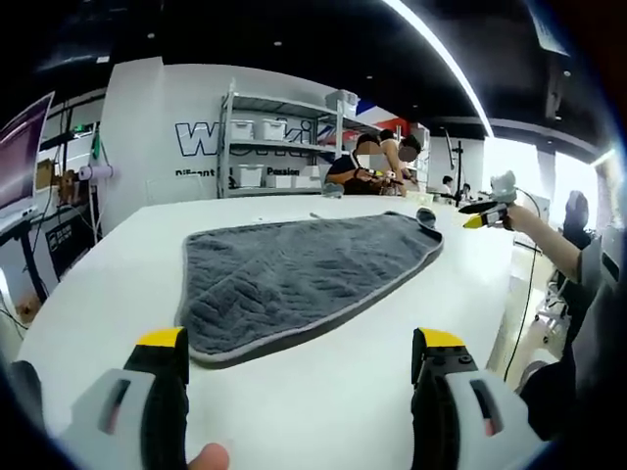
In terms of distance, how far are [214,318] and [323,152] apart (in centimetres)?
362.6

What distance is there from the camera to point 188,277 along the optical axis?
22.2cm

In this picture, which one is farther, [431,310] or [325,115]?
[325,115]

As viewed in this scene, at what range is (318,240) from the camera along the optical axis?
0.40m

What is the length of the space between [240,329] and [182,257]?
0.24m

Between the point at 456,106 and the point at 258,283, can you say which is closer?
the point at 258,283

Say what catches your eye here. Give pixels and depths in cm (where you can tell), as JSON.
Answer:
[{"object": "grey towel", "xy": [303, 274], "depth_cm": 26.2}, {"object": "metal shelving rack", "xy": [283, 146]}, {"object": "white table", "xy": [119, 284]}]

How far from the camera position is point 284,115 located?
304.5cm

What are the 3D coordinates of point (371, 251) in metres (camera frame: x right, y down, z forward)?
(0.107, 0.023, 0.355)

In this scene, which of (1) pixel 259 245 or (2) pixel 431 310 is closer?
(2) pixel 431 310

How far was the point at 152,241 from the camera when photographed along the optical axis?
38.7 centimetres

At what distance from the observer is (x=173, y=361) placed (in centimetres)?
6.4

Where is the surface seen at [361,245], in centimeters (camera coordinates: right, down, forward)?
(9.4, 1.3, 38.2)

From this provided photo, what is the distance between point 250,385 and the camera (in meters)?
0.12

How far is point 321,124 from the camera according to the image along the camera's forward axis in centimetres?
360.7

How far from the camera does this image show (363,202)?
3.910ft

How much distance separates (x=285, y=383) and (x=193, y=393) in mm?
69

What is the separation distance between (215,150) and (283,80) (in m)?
1.74
